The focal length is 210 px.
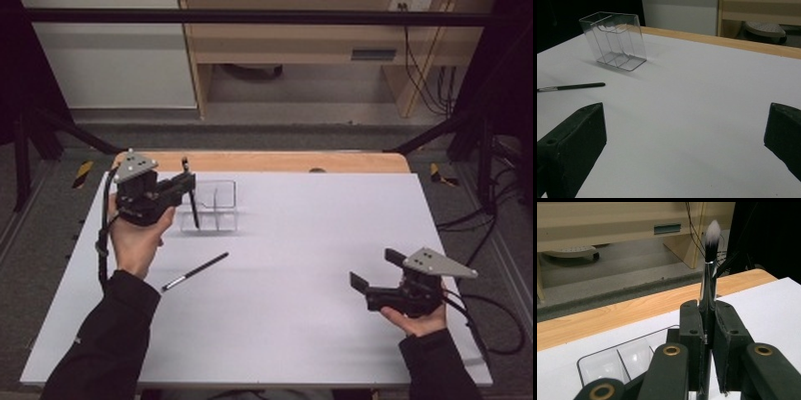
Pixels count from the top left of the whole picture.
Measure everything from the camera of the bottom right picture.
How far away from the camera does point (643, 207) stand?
134.2cm

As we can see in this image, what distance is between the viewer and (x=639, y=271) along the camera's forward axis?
174.9 cm

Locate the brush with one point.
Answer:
(708, 281)

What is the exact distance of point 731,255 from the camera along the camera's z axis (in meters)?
1.530

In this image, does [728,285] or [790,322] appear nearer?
[790,322]

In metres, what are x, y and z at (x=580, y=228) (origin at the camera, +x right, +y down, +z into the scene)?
(-0.517, -0.426, 1.270)

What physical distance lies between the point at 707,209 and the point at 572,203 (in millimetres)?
900

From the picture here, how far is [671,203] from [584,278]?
0.846 metres

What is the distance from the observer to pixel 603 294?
4.884ft

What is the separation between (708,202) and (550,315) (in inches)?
51.41

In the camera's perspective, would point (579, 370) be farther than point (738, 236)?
No

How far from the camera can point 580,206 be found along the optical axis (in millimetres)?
1199

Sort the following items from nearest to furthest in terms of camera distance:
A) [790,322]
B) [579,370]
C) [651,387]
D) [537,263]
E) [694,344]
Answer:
[651,387] < [694,344] < [579,370] < [790,322] < [537,263]

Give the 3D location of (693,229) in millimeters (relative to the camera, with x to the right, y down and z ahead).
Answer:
(186, -546, 1595)

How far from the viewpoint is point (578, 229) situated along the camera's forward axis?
1.267 metres

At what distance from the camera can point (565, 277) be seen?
5.349 feet

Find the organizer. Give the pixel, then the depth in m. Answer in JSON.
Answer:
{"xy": [613, 360], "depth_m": 0.242}

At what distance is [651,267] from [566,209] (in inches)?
30.79

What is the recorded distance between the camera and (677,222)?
1.517 m
